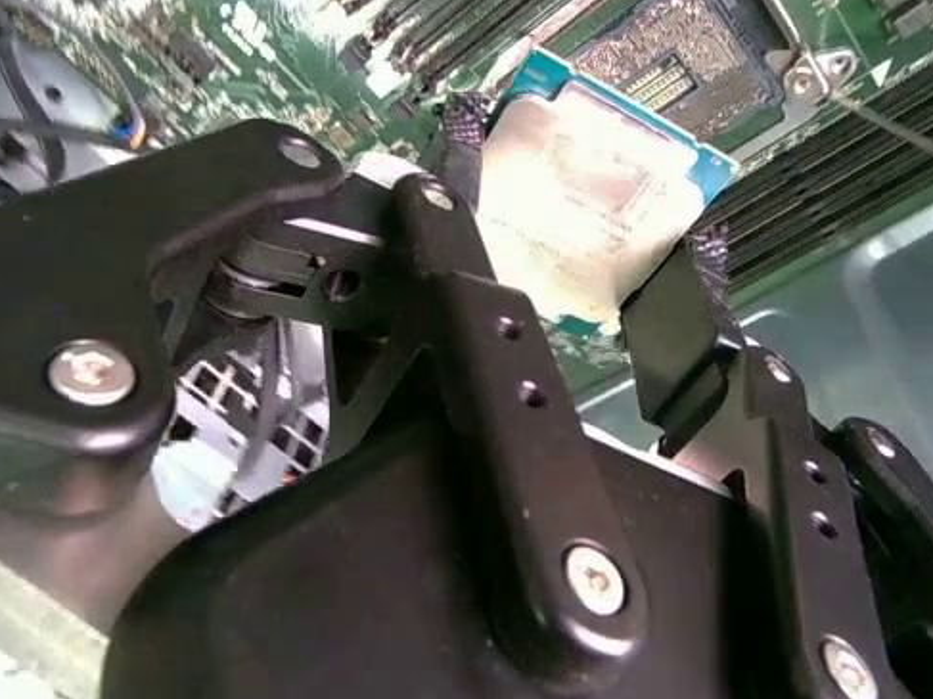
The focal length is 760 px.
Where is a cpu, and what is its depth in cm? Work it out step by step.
Pixel: (594, 203)
Opposite edges: (479, 142), (665, 254)
Size in pixels = √((665 - 479)² + (254 - 142)²) = 217 px
True size ≈ 4.3 cm
Depth = focal length · true size / size in pixels = 760 · 4.3 / 217 = 15.1 cm
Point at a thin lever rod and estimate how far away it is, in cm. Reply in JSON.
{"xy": [918, 142], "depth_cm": 23.7}
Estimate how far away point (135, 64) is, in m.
0.240
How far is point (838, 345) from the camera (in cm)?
24.3
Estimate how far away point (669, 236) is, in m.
0.148
